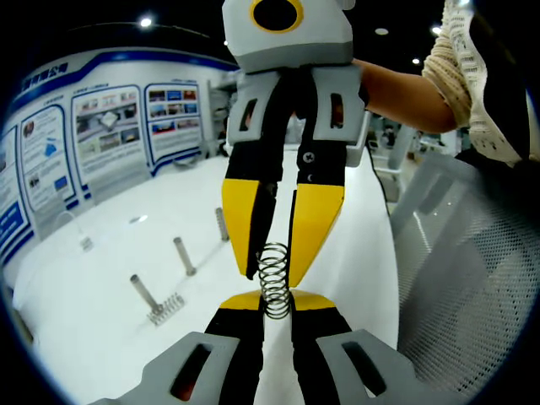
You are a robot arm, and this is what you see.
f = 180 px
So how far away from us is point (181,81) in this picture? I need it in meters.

Roughly 1.859 m.

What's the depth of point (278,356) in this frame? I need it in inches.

I'd estimate 4.6 in.

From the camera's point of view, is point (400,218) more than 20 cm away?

Yes

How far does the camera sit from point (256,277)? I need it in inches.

8.4 in, roughly.

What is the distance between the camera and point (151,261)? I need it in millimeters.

It's about 241 mm away.

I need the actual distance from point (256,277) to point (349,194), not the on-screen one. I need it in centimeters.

approx 33.1 cm

